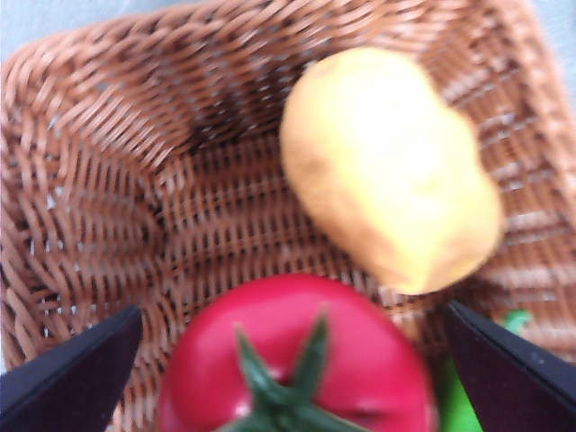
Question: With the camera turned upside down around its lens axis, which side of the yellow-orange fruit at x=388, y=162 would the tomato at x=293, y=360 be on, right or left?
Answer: right

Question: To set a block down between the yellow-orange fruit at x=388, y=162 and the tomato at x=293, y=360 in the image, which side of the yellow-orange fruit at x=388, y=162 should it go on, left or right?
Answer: left

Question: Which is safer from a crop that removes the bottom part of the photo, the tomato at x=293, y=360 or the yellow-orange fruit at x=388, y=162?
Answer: the yellow-orange fruit

